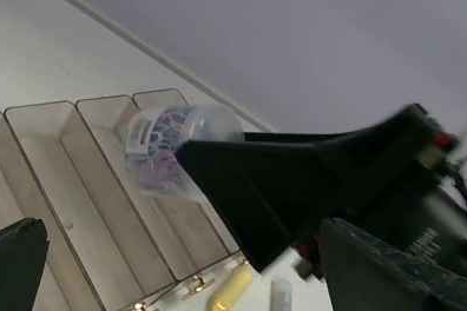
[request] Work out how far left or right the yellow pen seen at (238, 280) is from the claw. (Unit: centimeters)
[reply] For the yellow pen seen at (238, 280): 5.3 cm right.
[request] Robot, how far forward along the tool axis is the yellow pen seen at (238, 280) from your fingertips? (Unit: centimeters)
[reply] 16.2 cm along the approach axis.
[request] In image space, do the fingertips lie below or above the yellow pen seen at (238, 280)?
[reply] The fingertips appear above the yellow pen seen at (238, 280) in the image.
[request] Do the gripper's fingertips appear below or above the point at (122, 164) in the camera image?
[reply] The gripper's fingertips appear below the point at (122, 164) in the camera image.
